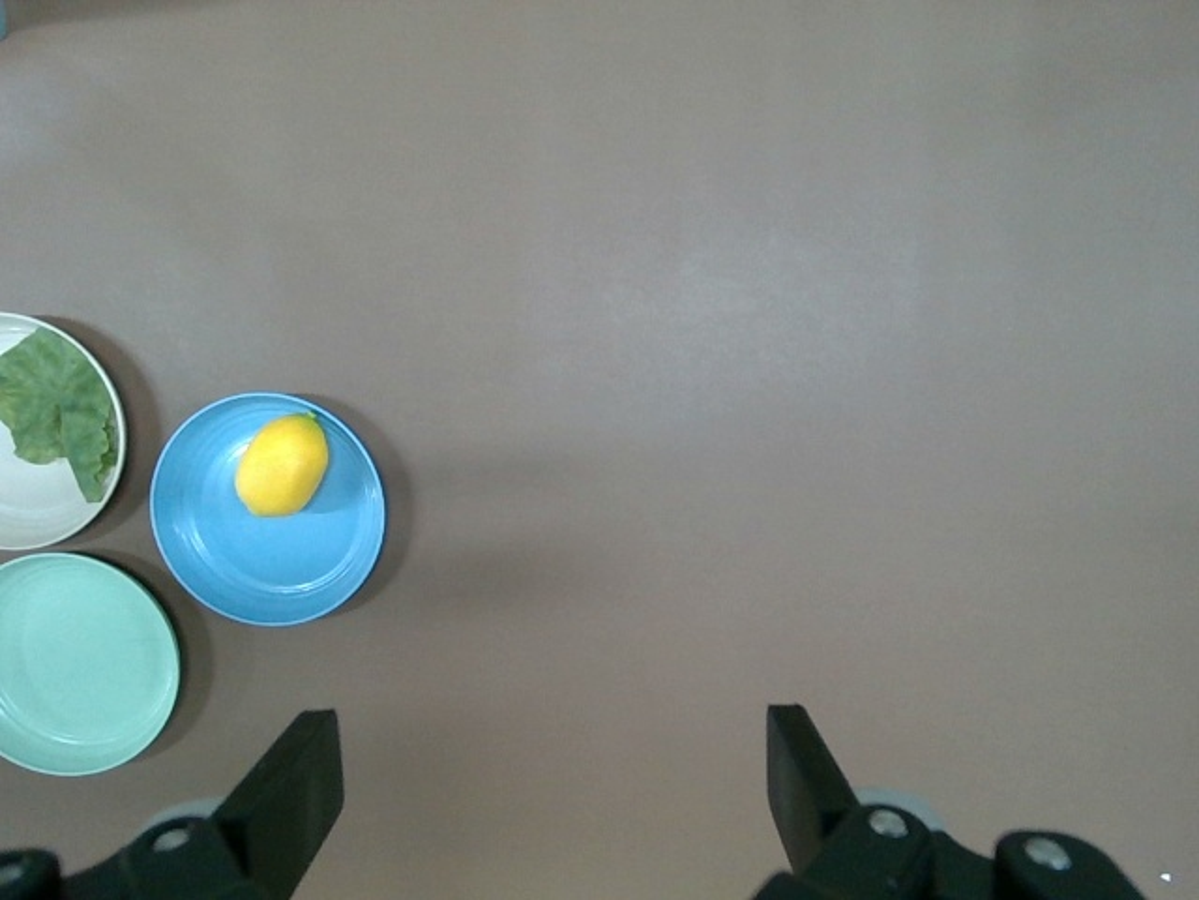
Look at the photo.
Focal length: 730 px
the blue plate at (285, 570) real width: 19.7 cm.
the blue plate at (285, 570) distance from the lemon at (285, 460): 11.8 cm.
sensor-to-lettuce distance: 61.0 cm.
